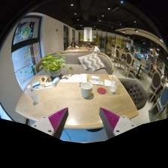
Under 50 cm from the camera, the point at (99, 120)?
Yes.
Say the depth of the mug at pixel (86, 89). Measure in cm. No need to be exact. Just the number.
46
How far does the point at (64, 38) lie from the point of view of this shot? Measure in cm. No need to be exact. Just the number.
318
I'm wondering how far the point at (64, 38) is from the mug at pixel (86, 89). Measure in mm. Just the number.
4088
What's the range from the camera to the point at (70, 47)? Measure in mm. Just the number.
2828
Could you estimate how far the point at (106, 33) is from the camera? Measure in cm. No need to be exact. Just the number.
451
